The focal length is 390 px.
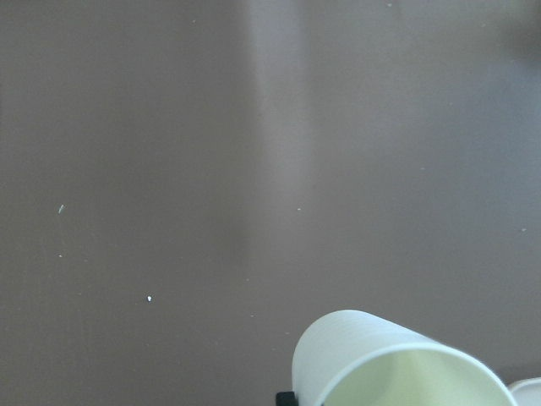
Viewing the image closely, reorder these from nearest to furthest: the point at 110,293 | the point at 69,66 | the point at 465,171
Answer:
the point at 110,293 → the point at 69,66 → the point at 465,171

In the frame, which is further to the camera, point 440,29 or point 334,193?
point 440,29

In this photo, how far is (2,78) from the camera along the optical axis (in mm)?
315

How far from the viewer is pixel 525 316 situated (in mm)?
328

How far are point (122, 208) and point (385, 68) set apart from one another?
0.840 ft

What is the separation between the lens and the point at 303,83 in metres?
0.341

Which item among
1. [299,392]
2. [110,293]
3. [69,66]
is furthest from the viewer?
[69,66]

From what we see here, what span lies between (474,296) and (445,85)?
187 millimetres

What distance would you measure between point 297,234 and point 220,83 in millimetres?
143

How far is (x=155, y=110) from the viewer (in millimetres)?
324

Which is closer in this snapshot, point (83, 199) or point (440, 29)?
point (83, 199)

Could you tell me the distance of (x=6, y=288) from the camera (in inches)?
11.42

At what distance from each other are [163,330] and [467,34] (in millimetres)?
373

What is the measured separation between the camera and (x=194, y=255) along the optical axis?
0.308 metres

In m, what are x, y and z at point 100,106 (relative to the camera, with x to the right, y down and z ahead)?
(-0.139, -0.081, 0.319)

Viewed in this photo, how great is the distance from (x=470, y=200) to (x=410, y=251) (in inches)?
2.82

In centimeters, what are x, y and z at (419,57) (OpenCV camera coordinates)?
(13.5, -13.4, 35.7)

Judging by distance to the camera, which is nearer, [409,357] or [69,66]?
[409,357]

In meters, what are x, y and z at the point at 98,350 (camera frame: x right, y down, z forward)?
(-0.127, 0.107, 0.290)

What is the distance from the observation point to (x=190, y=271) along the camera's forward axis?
1.004 feet

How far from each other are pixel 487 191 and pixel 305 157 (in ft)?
0.533

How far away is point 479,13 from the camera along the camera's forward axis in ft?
1.216

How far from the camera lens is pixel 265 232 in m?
0.317
